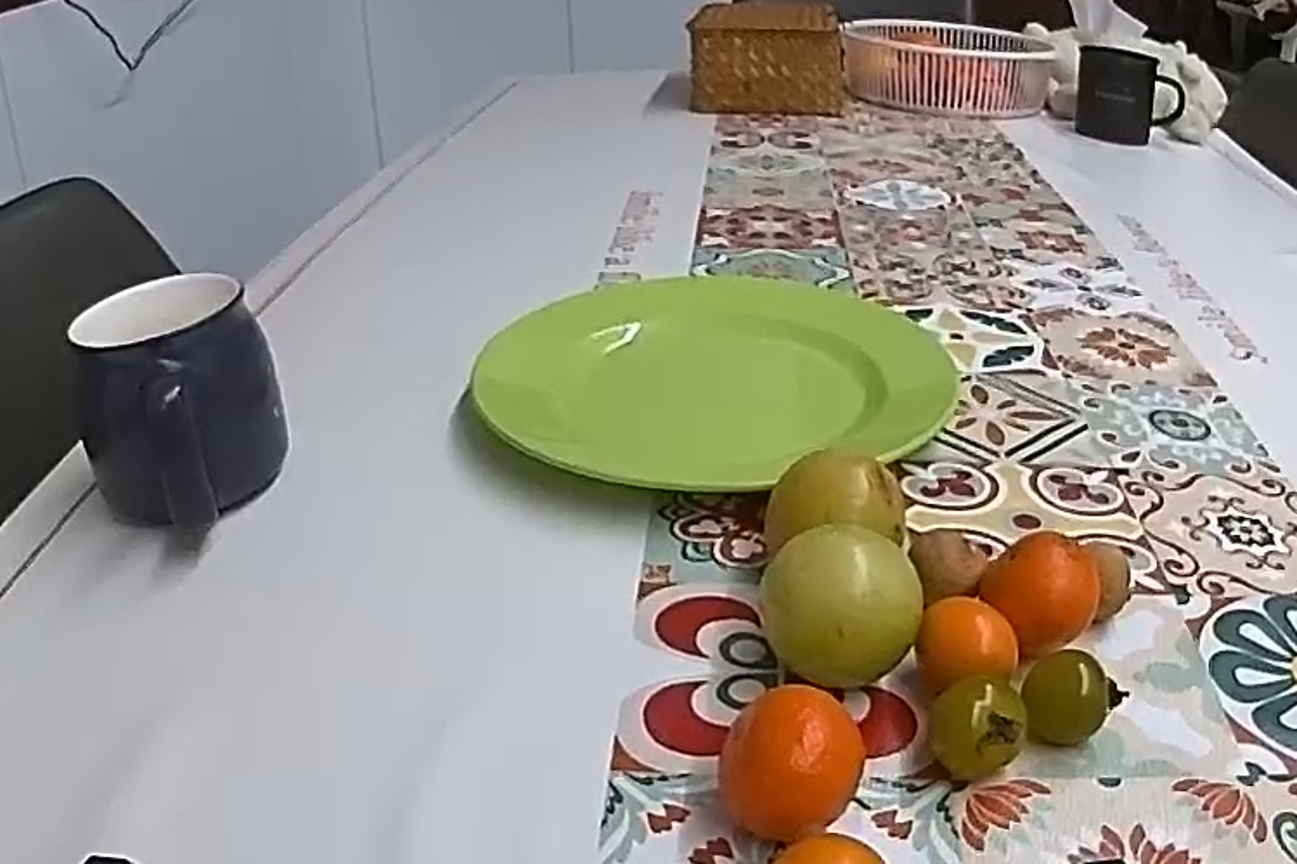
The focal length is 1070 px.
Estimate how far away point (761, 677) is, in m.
0.339
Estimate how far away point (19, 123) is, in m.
1.035
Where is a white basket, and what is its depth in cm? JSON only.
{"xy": [899, 64], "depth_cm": 103.4}
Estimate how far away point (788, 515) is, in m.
0.354
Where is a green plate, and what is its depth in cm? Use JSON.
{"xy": [669, 385], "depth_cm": 50.1}
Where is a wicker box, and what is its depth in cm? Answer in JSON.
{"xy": [755, 56], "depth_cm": 99.9}
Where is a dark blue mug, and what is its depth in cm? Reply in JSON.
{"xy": [179, 385], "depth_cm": 38.2}
